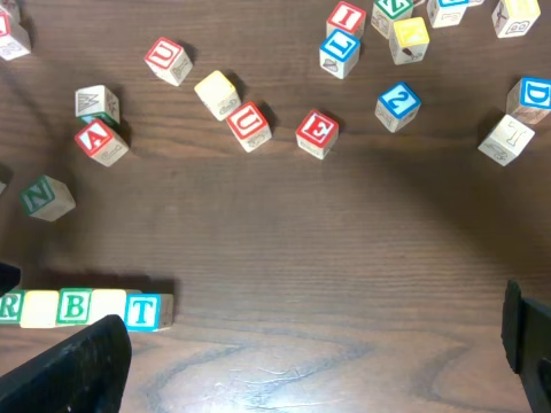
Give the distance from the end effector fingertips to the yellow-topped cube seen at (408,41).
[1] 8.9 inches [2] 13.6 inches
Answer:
[2]
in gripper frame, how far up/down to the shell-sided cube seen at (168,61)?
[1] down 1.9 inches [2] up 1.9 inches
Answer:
[2]
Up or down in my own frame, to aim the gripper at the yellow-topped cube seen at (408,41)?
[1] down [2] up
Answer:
[2]
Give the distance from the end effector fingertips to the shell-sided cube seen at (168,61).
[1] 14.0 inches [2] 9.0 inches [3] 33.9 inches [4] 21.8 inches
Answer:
[1]
